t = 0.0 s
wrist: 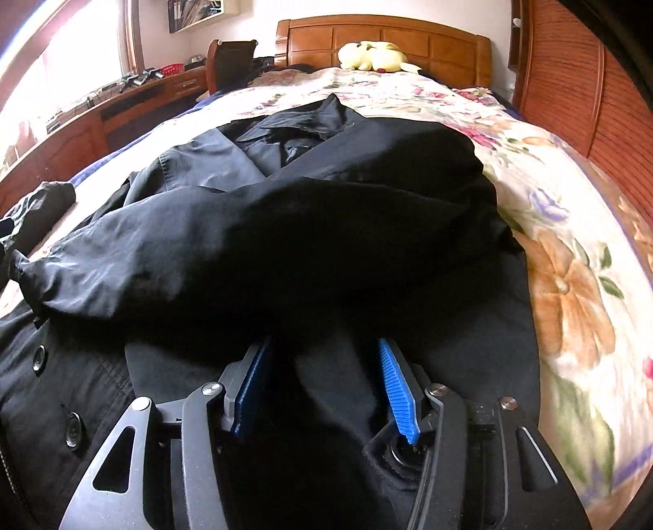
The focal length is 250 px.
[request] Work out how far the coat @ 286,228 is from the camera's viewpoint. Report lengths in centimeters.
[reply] 11.2
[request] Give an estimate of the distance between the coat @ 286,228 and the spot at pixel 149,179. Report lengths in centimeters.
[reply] 22.0
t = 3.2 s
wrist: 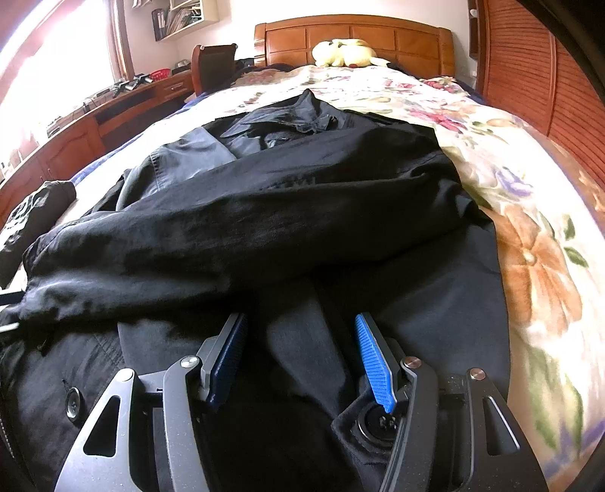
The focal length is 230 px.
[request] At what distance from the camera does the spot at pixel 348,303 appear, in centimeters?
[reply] 13.1
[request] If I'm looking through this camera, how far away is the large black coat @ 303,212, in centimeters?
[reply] 12.8
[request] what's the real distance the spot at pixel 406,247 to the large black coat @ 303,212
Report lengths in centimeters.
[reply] 7.4
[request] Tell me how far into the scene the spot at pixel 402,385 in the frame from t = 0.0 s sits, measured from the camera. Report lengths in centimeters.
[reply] 8.1
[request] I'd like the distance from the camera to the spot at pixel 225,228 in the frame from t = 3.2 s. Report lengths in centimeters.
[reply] 12.2
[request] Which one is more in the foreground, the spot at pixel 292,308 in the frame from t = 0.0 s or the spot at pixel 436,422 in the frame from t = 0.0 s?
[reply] spot at pixel 436,422 in the frame from t = 0.0 s
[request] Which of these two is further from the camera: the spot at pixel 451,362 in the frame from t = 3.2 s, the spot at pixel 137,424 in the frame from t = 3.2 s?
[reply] spot at pixel 451,362 in the frame from t = 3.2 s
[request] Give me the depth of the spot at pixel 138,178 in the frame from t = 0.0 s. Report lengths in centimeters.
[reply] 21.2
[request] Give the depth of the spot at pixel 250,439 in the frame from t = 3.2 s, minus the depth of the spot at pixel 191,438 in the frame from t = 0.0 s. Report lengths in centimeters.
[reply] 3.5
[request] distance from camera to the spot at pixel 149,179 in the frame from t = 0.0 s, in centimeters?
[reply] 21.4
